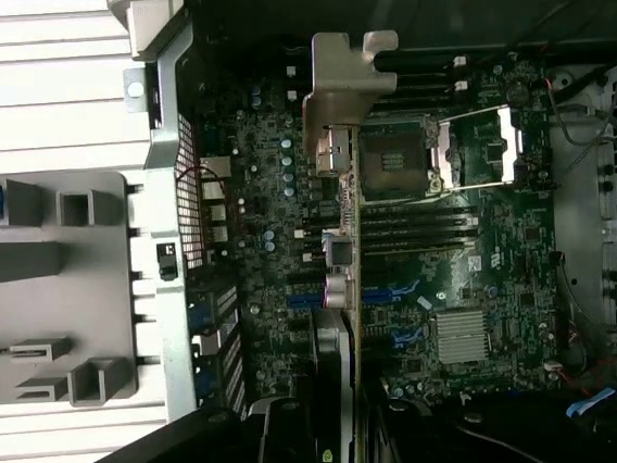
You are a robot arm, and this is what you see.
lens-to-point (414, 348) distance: 37.5 centimeters
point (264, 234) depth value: 36.7 centimeters
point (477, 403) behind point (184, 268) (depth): 14.4 centimeters
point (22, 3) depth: 39.2 centimeters
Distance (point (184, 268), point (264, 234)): 14.1 centimeters
